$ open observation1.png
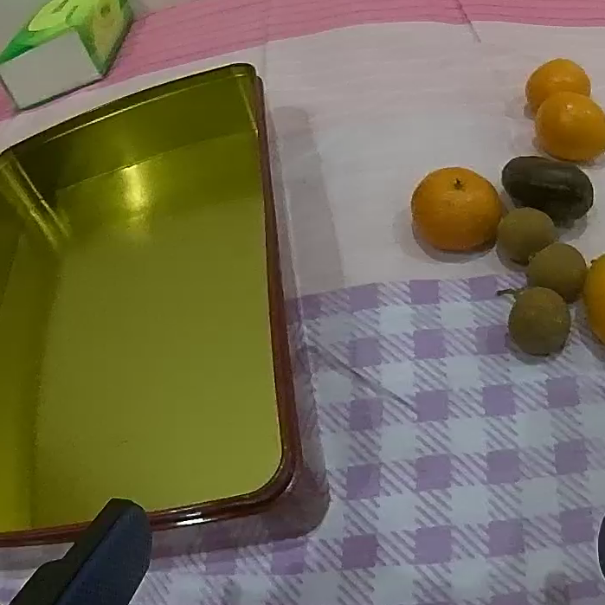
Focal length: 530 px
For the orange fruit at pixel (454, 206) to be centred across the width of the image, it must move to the left.
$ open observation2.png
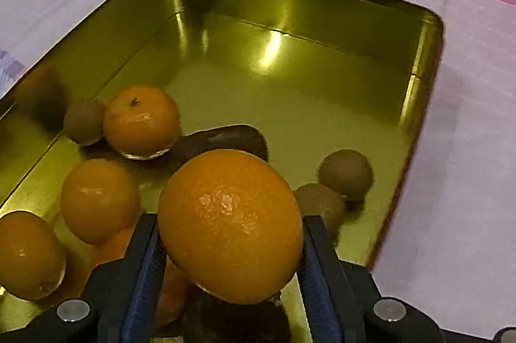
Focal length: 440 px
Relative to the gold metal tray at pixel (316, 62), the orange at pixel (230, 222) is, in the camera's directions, 2.0 inches left, 2.2 inches down and 5.9 inches back.
